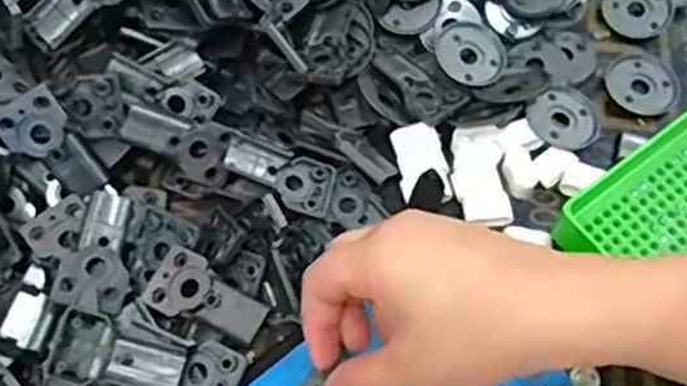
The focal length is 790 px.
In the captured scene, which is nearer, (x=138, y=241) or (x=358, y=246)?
(x=358, y=246)

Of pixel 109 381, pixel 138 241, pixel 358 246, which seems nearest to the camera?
pixel 358 246

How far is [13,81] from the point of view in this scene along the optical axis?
0.399 m

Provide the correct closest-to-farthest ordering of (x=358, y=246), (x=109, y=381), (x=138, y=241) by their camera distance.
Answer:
(x=358, y=246) → (x=109, y=381) → (x=138, y=241)

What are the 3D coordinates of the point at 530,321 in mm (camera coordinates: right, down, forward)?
(71, 48, 298)

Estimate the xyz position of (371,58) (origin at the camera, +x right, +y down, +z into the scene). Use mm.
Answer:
(16, -79, 454)

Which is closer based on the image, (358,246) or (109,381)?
(358,246)

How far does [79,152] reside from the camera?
1.319 feet

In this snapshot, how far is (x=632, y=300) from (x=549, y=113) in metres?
0.177

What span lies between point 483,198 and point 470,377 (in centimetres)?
14.3

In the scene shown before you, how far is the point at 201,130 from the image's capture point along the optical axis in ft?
1.358

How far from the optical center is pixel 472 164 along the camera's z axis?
0.437m

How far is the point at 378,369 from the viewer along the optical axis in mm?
319

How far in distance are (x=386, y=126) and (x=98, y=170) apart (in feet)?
0.516

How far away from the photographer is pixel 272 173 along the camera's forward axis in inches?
16.35

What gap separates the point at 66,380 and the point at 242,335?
82 millimetres

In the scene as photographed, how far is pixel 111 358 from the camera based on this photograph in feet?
1.218

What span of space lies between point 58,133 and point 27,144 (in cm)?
1.7

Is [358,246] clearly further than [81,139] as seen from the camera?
No

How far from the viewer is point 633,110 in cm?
45.9

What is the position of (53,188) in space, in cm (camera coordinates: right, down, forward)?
(-15.0, -0.3, 40.9)

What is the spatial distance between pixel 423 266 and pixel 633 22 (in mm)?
269

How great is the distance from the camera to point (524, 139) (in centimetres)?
43.6
